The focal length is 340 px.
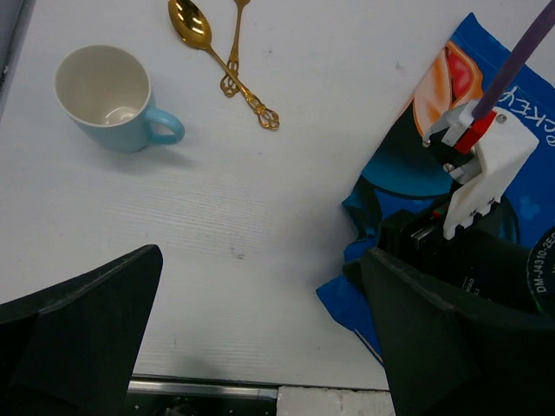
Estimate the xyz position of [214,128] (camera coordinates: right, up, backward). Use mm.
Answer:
(-73, 104, -416)

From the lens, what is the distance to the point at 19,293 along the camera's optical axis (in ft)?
1.146

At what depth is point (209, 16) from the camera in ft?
1.438

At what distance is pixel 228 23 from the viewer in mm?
442

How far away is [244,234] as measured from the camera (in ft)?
1.320

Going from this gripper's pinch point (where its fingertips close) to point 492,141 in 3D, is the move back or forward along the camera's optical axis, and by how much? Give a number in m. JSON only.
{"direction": "forward", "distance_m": 0.031}

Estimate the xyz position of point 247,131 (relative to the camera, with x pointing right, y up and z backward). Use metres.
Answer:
(-0.033, 0.103, -0.423)

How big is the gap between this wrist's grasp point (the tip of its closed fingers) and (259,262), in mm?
255

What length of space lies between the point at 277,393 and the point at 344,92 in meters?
0.387

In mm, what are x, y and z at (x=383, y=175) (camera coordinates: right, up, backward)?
(145, 50, -446)

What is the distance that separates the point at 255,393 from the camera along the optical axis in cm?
37.9

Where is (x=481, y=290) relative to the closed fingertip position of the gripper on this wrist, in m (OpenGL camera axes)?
(0.124, -0.027, -0.043)

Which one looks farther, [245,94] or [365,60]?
[365,60]

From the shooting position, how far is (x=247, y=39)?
0.443m

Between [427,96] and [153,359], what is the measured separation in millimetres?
492

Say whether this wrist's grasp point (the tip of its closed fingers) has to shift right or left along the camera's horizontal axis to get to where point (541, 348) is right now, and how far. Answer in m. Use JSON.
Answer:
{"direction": "right", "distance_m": 0.045}

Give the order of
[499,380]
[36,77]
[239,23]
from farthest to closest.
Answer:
[239,23] → [36,77] → [499,380]

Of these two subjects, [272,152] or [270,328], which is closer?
[270,328]

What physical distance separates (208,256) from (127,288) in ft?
0.910

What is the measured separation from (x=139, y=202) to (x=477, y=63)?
52.6cm

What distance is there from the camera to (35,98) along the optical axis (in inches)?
15.05

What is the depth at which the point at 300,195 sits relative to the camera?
0.423 metres

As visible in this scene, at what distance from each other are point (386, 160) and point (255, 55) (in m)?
0.222

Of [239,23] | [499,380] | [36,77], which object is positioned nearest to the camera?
[499,380]

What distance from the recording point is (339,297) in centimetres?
37.8

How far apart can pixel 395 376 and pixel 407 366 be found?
0.012 meters

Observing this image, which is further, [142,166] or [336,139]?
[336,139]
